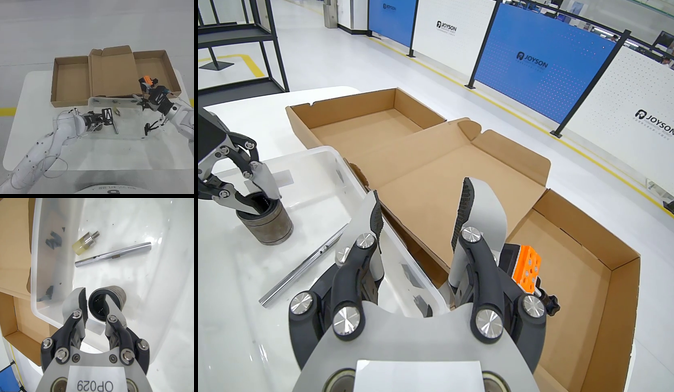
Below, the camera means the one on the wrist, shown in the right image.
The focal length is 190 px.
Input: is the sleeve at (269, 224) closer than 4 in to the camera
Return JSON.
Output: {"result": false}
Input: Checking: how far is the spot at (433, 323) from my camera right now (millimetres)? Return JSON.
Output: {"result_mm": 62}
